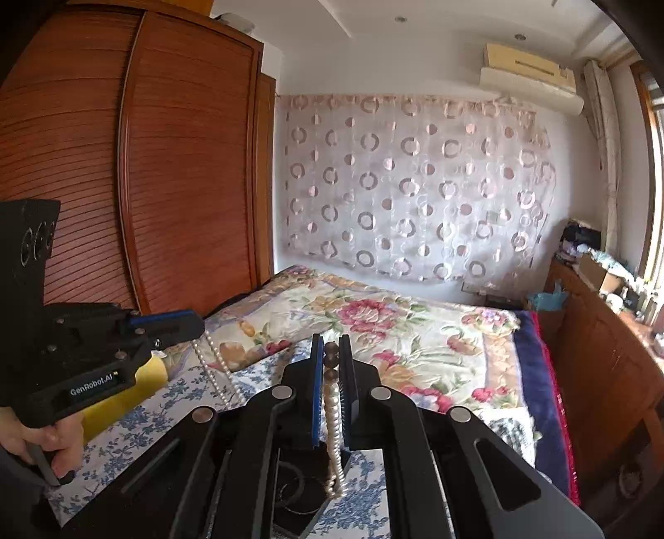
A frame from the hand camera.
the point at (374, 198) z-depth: 194 centimeters
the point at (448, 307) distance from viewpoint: 123 centimeters
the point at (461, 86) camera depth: 134 centimeters
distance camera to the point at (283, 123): 198 centimeters
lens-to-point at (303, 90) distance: 182 centimeters
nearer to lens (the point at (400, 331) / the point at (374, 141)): The point at (400, 331)
